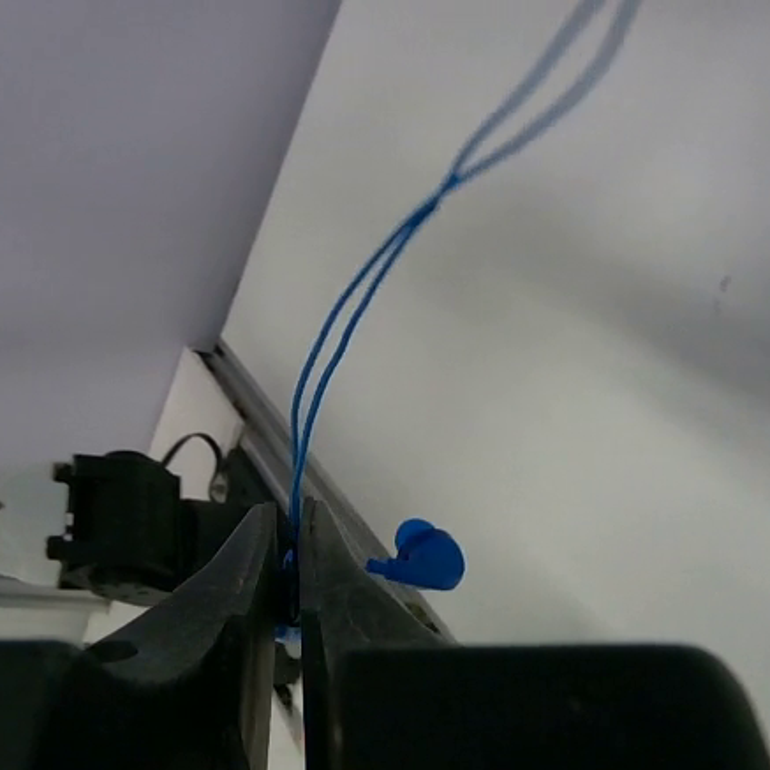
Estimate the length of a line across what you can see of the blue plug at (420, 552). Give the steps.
Real size ≈ 1.5 cm
Opposite edges: (409, 585), (430, 523)
Size in the image = √((430 - 409)² + (585 - 523)²) = 65 px
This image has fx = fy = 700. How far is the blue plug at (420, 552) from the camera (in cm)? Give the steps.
Depth = focal length · real size / size in the image = 700 · 1.5 / 65 = 16.2 cm
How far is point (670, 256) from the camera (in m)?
0.26
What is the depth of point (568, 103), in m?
0.32
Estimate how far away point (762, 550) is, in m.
0.22
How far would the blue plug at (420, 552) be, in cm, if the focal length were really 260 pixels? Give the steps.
Depth = focal length · real size / size in the image = 260 · 1.5 / 65 = 6.0 cm
